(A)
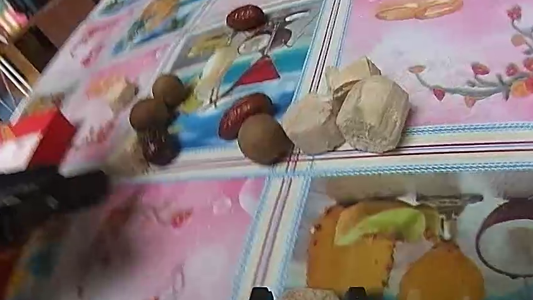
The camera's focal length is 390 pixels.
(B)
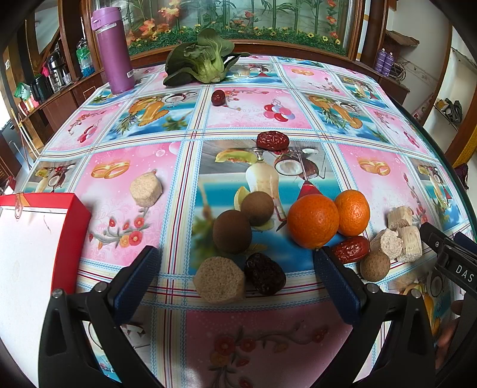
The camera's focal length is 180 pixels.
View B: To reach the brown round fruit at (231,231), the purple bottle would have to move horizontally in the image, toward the right.
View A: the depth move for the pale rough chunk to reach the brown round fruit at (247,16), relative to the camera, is farther
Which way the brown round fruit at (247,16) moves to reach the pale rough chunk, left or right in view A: right.
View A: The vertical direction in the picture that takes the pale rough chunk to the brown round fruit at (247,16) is up.
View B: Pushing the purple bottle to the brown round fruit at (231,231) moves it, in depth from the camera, closer
